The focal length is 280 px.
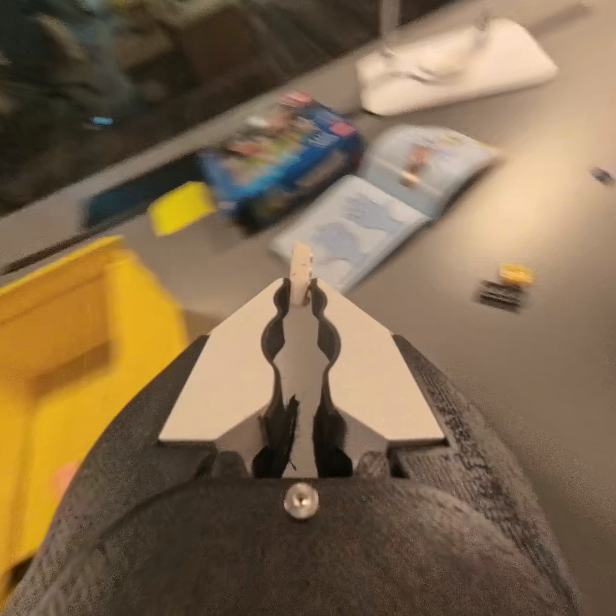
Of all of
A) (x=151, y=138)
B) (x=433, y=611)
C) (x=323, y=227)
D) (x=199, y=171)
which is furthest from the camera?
(x=151, y=138)

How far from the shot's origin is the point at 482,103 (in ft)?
1.186

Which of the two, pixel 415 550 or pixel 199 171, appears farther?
pixel 199 171

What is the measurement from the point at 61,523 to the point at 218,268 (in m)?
0.306

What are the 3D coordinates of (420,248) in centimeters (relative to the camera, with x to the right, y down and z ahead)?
(11.3, -5.9, 28.3)

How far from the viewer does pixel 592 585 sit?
15.5 cm

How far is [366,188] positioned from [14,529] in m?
0.463

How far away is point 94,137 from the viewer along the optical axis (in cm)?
238.4

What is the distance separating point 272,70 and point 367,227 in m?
2.514

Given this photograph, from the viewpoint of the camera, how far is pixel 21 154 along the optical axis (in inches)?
102.62

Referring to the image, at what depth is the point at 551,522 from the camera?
0.171 metres

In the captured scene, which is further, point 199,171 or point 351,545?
point 199,171

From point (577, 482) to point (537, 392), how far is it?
0.181 ft

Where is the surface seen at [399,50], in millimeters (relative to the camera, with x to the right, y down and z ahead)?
(152, -423, 466)

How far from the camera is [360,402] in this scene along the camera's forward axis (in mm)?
73

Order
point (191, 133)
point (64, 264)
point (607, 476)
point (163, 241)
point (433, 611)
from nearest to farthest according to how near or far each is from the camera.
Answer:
point (433, 611) → point (607, 476) → point (64, 264) → point (163, 241) → point (191, 133)

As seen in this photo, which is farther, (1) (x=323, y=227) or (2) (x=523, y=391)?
(1) (x=323, y=227)

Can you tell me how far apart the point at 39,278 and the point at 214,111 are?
91.75 inches

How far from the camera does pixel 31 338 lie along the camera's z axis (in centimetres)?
28.1

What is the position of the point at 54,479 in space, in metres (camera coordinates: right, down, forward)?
(-0.231, 0.156, 0.253)

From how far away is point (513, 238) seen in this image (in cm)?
26.4

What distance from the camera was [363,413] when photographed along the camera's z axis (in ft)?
0.229

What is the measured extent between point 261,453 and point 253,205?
0.259 m
